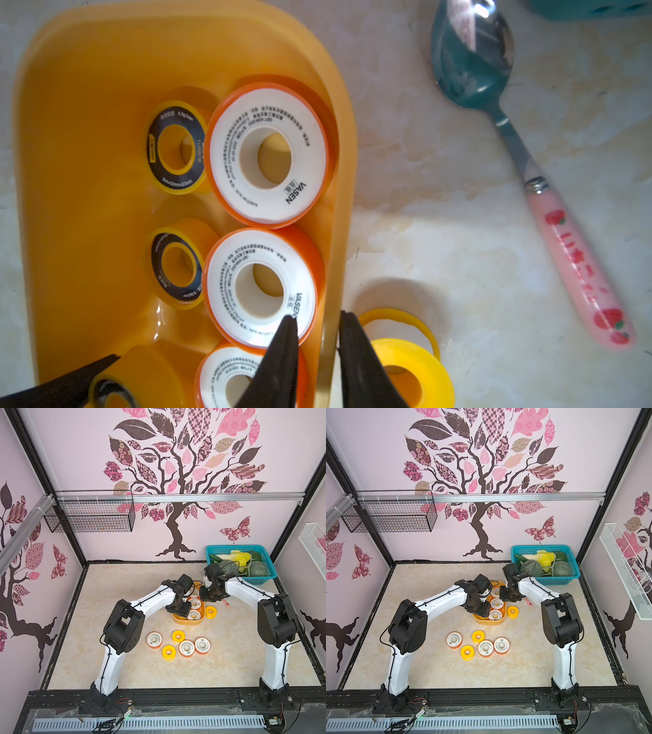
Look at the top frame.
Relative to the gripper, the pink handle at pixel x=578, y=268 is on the right.
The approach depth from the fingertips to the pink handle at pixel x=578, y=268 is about 2 cm.
